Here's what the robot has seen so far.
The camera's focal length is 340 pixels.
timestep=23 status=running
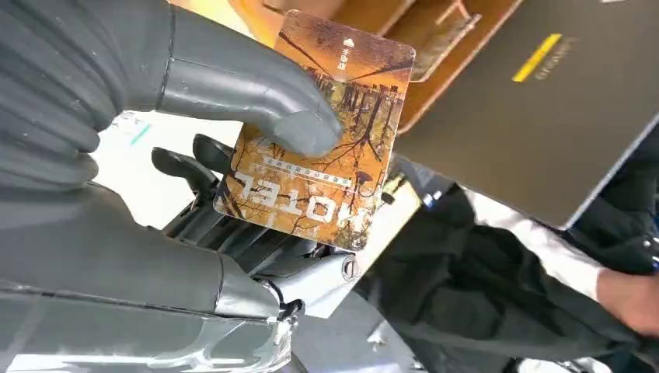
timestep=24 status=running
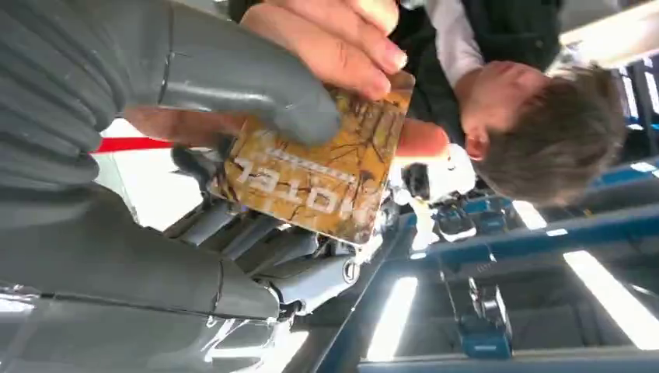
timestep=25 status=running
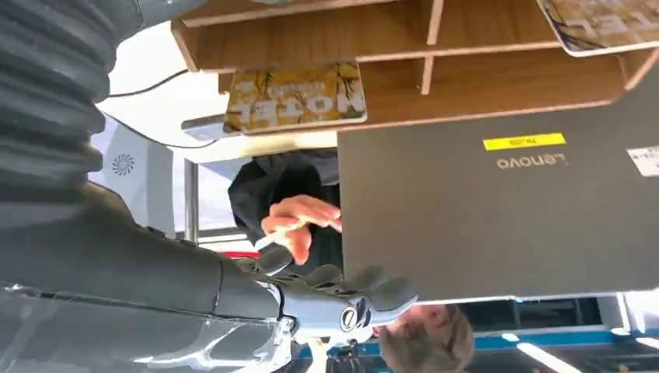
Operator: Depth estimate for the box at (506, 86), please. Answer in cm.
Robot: 16.8 centimetres
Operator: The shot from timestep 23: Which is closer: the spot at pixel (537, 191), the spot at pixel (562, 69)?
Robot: the spot at pixel (537, 191)
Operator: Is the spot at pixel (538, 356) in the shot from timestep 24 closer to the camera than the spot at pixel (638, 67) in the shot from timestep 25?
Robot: nope
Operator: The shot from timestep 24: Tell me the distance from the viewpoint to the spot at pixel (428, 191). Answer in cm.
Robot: 186.0 centimetres
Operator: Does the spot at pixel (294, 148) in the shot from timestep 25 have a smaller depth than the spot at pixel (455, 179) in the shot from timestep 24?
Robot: yep
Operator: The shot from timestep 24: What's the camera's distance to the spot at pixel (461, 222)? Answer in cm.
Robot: 197.3 centimetres
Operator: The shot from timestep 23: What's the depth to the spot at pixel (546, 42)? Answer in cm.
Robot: 39.7 centimetres
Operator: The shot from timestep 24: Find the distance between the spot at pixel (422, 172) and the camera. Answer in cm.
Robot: 189.0 centimetres
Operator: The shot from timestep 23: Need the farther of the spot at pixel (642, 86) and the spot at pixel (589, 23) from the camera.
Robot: the spot at pixel (589, 23)
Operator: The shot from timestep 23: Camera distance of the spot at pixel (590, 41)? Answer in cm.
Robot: 36.0 centimetres
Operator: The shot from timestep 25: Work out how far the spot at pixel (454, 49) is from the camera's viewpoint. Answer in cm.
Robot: 14.0 centimetres
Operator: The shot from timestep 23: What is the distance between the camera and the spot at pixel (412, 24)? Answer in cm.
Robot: 23.2 centimetres
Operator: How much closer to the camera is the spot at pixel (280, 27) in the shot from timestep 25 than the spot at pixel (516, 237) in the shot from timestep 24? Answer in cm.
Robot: 339.2 centimetres
